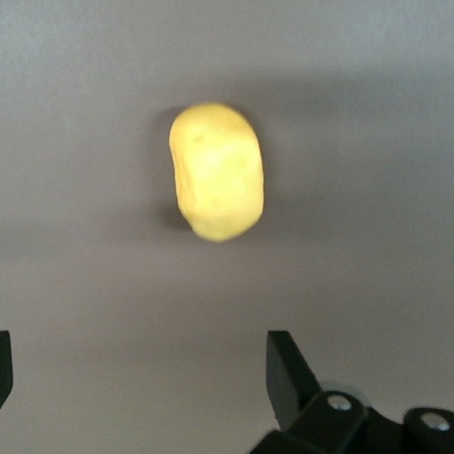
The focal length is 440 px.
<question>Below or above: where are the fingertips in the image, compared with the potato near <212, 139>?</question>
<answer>below</answer>
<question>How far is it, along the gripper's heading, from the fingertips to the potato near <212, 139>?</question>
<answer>0.092 m</answer>
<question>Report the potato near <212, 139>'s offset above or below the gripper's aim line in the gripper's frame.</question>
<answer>0.086 m up</answer>
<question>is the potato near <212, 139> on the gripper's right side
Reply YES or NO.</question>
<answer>YES</answer>
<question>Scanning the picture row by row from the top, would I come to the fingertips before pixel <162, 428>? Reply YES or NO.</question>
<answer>YES</answer>
